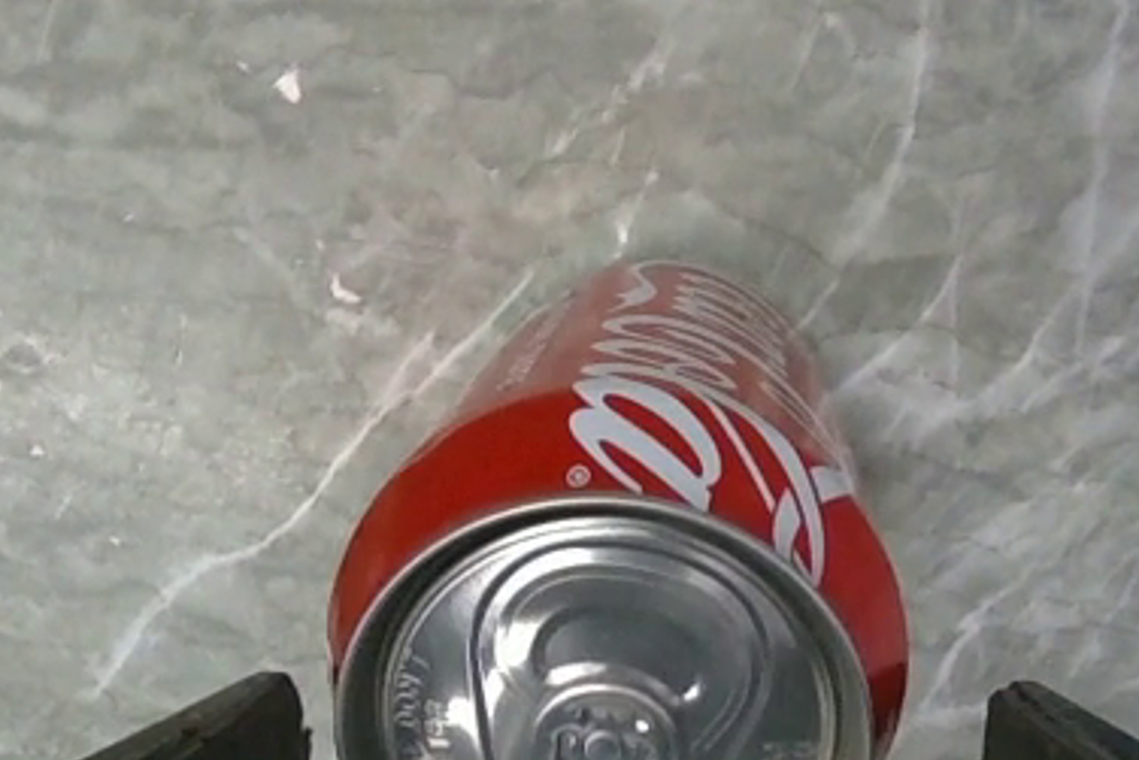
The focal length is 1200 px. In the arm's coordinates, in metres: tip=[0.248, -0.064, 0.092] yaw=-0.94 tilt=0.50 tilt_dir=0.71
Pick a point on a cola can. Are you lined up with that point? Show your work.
Cola can: pixel (622, 631)
Where the gripper would land: (664, 688)
Error right in the picture ≈ -0.003 m
Error up in the picture ≈ 0.022 m
Picture right, in the arm's axes = (cos(yaw), sin(yaw)) = (cos(-0.94), sin(-0.94)) = (0.590, -0.808)
Picture up, in the arm's axes = (-sin(yaw), cos(yaw)) = (0.808, 0.590)
Move = error right × picture right + error up × picture up = -0.003 × (0.590, -0.808) + 0.022 × (0.808, 0.590) = (0.016, 0.015) m
Target = tip + move = (0.248, -0.064) + (0.016, 0.015) = (0.264, -0.049) m
Length of the move = √(0.016² + 0.015²) = 0.022 m
Lined up (within 0.02 m)? 0.022 ≥ 0.02, so no
